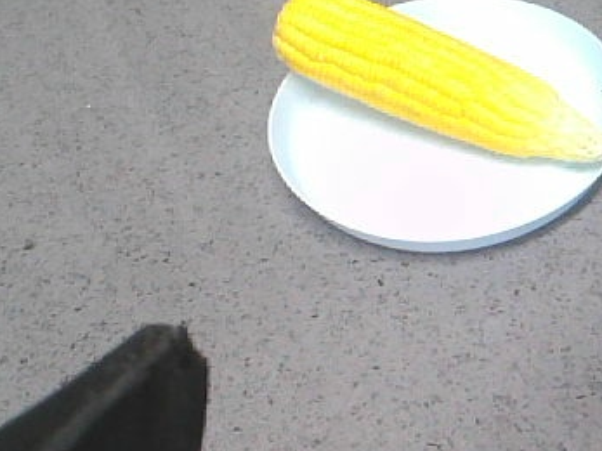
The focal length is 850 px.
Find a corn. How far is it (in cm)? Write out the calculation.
Pixel: (342, 40)
Endpoints: (423, 128), (462, 42)
Apparent size = √((462 - 423)² + (128 - 42)²) = 94 px
True size ≈ 4.6 cm
Distance from the camera = focal length × true size / apparent size = 850 × 4.6 / 94 = 41.6 cm
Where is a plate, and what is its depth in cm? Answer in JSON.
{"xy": [403, 188], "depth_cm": 41.8}
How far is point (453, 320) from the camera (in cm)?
36.9
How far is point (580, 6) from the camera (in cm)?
51.0
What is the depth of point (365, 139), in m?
0.45
